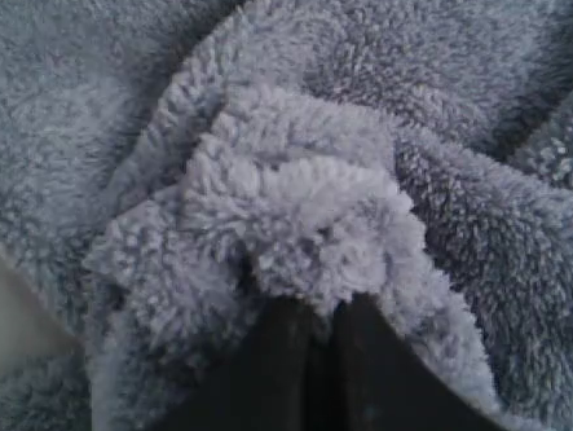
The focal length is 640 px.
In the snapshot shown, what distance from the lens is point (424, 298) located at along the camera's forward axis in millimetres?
116

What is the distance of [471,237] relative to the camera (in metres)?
0.13

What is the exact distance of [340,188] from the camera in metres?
0.11

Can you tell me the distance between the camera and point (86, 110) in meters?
0.14

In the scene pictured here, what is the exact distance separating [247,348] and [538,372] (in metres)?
0.07

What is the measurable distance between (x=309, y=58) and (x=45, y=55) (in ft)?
0.18

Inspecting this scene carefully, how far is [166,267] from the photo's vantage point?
0.362 feet

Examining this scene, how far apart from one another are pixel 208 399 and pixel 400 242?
53 mm

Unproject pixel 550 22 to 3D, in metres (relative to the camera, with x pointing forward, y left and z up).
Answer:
(0.147, -0.062, 0.045)

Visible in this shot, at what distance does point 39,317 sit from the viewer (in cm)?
16.3

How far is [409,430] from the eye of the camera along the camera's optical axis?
2.73 inches

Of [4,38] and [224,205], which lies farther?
[4,38]

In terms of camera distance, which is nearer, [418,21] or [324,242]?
[324,242]

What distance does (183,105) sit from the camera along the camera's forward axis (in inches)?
4.98

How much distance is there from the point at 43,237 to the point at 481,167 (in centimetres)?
9.1

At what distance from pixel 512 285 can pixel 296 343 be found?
58 mm

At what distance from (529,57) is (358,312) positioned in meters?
0.08

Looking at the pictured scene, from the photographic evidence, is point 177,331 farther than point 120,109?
No

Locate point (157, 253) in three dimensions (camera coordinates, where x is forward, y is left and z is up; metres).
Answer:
(0.111, 0.022, -0.006)

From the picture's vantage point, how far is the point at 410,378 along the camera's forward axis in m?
0.08

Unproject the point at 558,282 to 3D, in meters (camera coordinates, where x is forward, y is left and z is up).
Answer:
(0.127, -0.054, -0.013)
